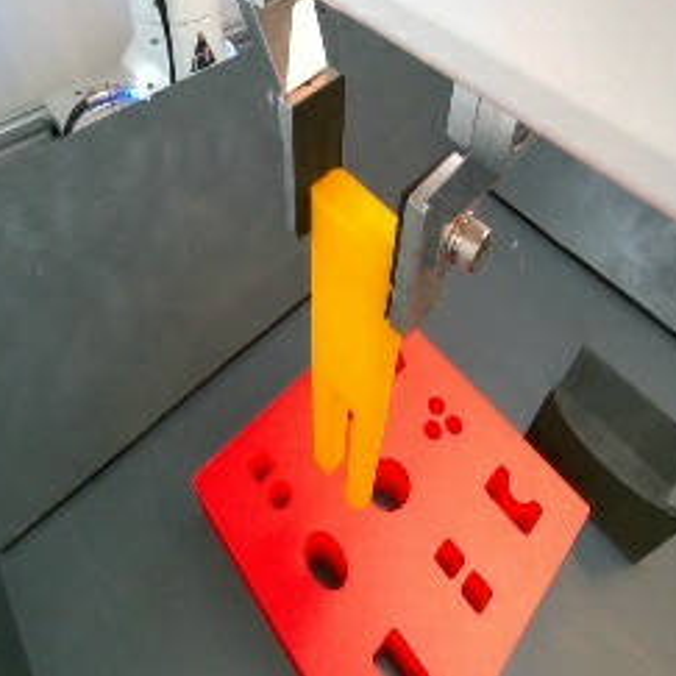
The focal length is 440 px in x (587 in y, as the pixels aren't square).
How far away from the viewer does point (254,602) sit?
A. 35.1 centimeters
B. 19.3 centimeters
A.

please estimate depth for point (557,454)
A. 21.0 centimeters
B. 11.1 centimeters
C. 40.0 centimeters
C.

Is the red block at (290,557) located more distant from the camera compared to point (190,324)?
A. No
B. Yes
A.

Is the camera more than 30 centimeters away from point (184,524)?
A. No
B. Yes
B.

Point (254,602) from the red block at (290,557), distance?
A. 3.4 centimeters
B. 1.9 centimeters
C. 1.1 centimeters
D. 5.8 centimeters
D.

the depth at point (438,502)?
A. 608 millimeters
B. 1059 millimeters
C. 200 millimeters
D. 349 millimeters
D.

